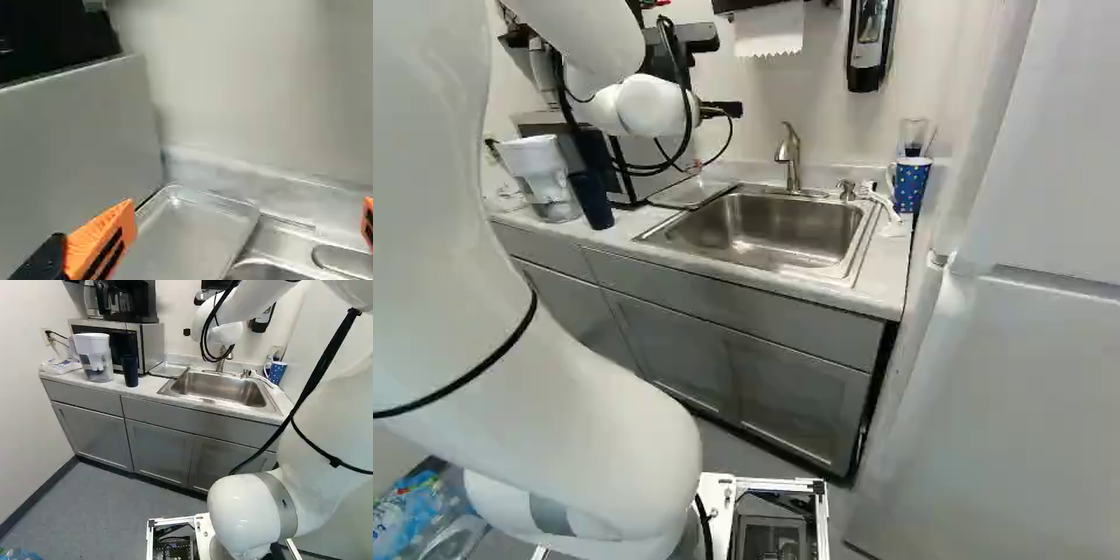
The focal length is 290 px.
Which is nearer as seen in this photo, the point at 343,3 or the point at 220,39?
the point at 343,3

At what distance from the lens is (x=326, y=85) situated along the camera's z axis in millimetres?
449

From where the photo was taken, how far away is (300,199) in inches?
21.24

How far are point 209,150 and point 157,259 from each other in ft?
0.801

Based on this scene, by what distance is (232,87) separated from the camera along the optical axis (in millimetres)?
552

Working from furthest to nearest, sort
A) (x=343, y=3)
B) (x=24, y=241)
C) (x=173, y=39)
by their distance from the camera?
(x=173, y=39)
(x=24, y=241)
(x=343, y=3)

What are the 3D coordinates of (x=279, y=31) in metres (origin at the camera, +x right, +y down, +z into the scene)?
(0.155, -0.183, 0.458)

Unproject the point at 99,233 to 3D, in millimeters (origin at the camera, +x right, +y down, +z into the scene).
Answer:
(-41, 46, 153)

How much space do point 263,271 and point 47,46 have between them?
48.5cm

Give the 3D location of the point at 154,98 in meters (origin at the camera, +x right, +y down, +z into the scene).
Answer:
(-0.066, -0.093, 0.673)

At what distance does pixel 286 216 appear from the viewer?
0.563 metres

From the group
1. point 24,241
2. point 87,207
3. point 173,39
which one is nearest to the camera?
point 24,241

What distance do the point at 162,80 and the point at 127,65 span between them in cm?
12.7

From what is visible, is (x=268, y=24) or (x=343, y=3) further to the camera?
(x=268, y=24)

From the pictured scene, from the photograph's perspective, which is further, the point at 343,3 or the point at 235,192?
the point at 235,192

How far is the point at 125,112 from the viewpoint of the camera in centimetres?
54.1

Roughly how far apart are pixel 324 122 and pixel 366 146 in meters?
0.084

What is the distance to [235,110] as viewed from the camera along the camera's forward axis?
0.568 m

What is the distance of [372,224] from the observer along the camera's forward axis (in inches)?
5.77

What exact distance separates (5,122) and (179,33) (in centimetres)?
32.8

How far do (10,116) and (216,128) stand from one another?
0.351 m

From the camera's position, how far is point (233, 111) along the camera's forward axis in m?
0.572

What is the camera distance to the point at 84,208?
504mm
